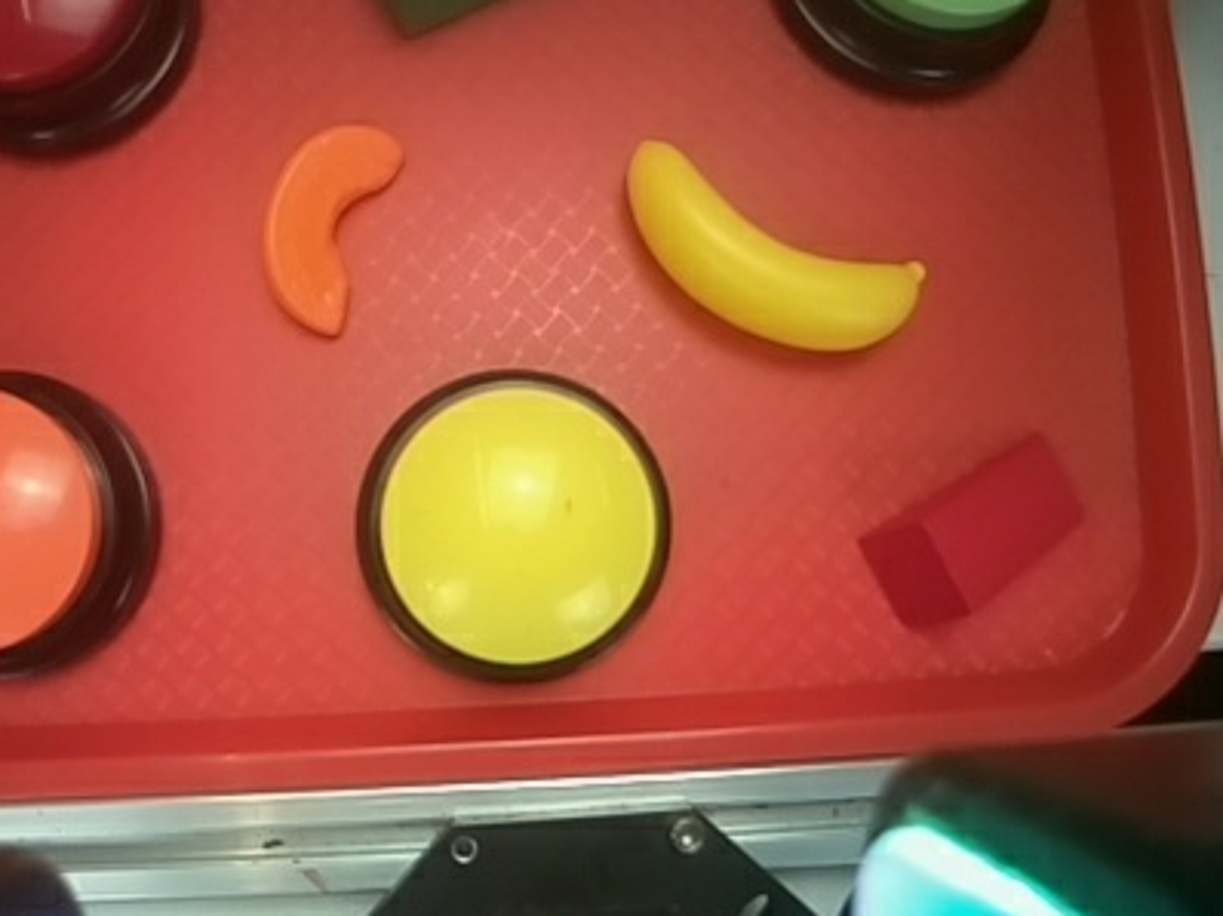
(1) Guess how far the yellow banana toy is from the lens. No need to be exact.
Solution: about 0.29 m
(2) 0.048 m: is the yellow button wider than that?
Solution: yes
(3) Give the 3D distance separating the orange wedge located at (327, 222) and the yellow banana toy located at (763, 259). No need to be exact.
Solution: about 0.13 m
